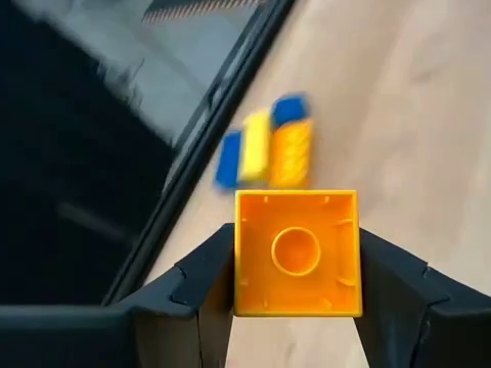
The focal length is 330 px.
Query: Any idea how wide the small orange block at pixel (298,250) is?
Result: approx. 3.2 centimetres
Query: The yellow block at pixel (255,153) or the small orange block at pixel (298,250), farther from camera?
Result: the yellow block
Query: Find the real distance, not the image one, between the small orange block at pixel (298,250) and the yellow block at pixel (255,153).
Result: approx. 21.8 centimetres
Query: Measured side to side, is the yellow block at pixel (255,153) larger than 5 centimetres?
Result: no
